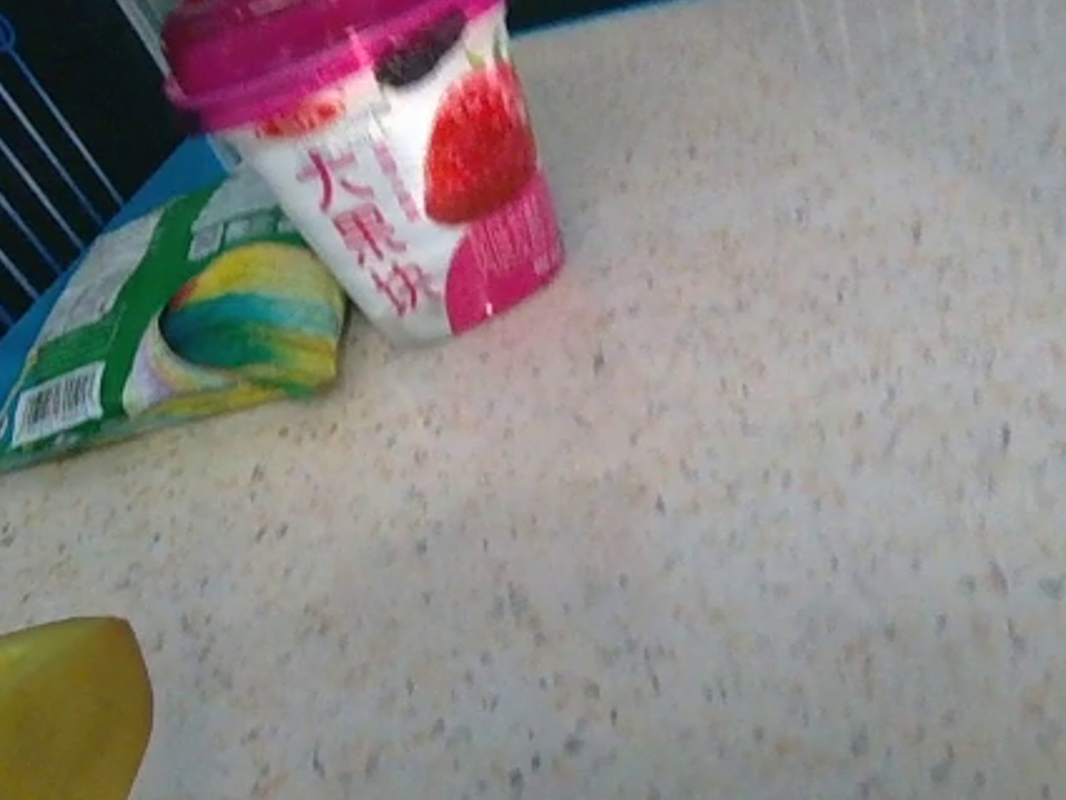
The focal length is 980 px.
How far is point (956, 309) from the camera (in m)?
0.24
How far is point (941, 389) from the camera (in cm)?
22.4
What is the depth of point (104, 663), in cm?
8.8
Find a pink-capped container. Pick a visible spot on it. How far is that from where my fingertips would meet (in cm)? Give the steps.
Where the fingertips would meet: pixel (625, 678), depth ≈ 9.3 cm
Pink-capped container: pixel (337, 46), depth ≈ 23.3 cm
Ahead = object depth − fingertip depth = 23.3 − 9.3 = 14.0 cm
Right of the fingertips ≈ -6.7 cm
Down from the fingertips ≈ -10.0 cm
Total distance = √(ahead² + right² + down²) = √(14.0² + (-6.7)² + (-10.0)²) = 18.5 cm
